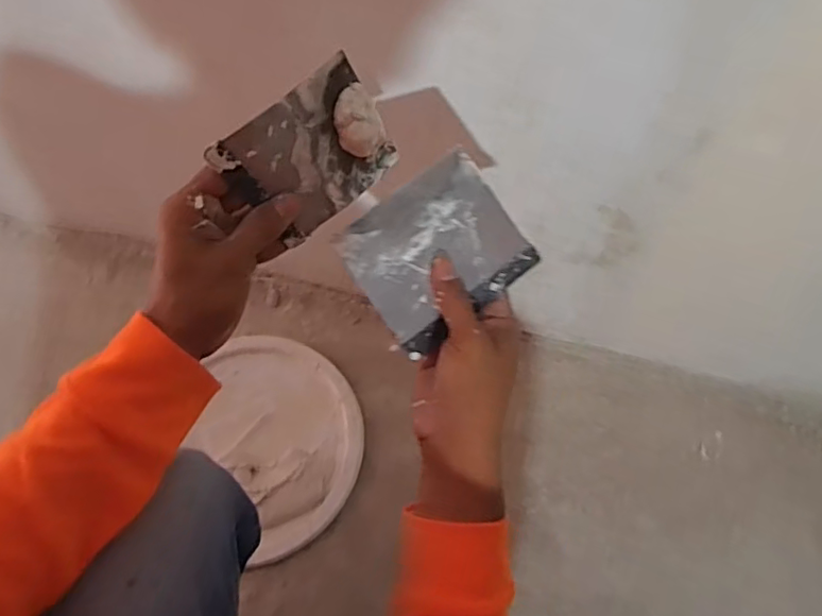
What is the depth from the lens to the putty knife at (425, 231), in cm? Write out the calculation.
Edge pixels: (368, 299), (501, 204)
Real size across the view ≈ 11.7 cm
Apparent size = sqrt((501 - 368)^2 + (299 - 204)^2) = 163 px
Focal length ≈ 630 px
Depth = focal length * real size / apparent size = 630 * 11.7 / 163 = 45.2 cm
